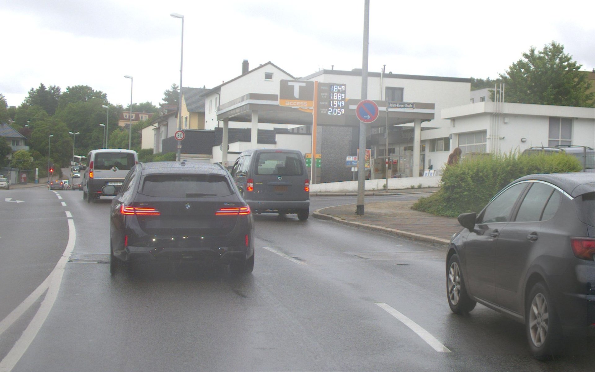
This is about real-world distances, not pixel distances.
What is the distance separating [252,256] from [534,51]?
6212 cm

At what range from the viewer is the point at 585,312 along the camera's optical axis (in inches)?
286

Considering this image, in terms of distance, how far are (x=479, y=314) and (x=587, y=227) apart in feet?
9.81

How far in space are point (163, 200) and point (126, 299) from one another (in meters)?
1.51

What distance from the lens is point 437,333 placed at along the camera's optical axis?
956cm

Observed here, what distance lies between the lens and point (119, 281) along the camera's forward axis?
12770 mm

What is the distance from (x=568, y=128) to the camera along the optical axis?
2028 inches

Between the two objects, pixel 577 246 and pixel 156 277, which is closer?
pixel 577 246

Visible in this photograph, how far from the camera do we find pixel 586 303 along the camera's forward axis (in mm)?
7208

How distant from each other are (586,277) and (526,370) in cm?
87

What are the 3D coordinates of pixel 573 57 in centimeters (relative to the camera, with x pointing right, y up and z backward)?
(1810, 805, -6913)

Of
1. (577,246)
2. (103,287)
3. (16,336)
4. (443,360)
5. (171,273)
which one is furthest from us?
(171,273)

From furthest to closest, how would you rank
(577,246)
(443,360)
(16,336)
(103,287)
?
(103,287)
(16,336)
(443,360)
(577,246)

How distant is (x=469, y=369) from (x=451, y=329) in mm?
1773

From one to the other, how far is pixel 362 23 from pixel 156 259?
1533cm

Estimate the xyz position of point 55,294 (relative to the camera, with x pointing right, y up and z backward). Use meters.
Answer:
(-2.69, -1.25, -11.89)

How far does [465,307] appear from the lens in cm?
1058

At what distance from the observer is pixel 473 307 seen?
1033cm

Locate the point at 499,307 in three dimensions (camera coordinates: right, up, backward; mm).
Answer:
(1808, -1102, -9426)

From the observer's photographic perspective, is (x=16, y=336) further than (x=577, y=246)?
Yes

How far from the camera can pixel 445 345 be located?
29.3 ft

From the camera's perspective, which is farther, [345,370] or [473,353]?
[473,353]

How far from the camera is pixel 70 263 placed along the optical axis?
1524 centimetres
